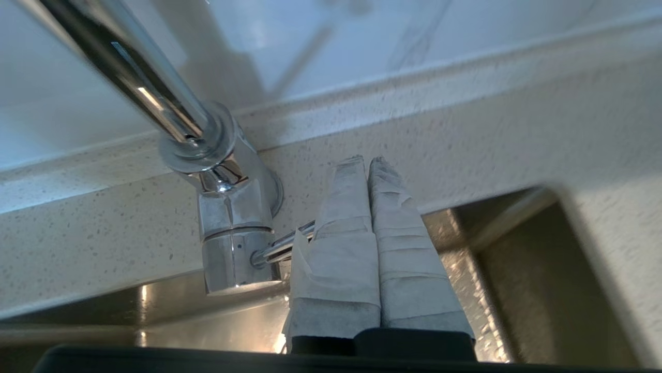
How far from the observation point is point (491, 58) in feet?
0.89

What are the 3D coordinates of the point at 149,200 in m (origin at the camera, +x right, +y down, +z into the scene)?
(-0.160, 0.010, 0.289)

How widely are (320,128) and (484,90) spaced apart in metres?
0.15

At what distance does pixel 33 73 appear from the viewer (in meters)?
0.19

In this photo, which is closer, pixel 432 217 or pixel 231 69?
pixel 231 69

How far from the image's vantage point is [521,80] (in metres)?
0.30

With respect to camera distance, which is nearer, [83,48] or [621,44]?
[83,48]

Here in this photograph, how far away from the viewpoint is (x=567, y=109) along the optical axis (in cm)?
30.1

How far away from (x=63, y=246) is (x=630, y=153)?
492mm

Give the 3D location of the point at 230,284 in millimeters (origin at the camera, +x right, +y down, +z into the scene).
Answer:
(-59, 55, 193)

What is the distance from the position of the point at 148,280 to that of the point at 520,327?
41.4 centimetres

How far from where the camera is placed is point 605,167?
0.28 m

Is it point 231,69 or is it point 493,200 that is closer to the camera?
point 231,69

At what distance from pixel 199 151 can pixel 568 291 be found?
33.6 centimetres

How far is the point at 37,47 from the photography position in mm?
173

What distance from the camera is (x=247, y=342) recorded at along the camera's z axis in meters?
0.46

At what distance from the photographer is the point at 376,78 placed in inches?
10.38

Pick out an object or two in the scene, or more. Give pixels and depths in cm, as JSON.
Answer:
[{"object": "lever", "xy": [279, 248], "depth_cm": 19.9}]
